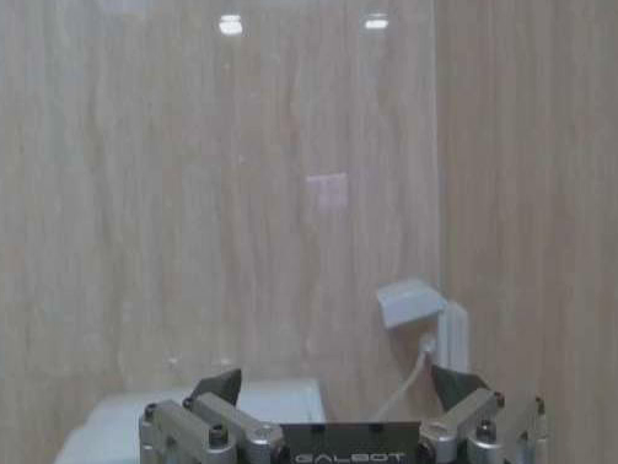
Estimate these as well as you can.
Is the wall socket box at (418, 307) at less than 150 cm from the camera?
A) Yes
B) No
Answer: A)
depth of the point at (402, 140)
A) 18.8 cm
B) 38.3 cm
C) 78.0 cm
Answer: C)
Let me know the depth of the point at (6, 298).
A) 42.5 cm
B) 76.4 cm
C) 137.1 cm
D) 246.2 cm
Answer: B)
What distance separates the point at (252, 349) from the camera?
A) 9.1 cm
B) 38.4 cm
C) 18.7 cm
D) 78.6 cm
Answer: D)
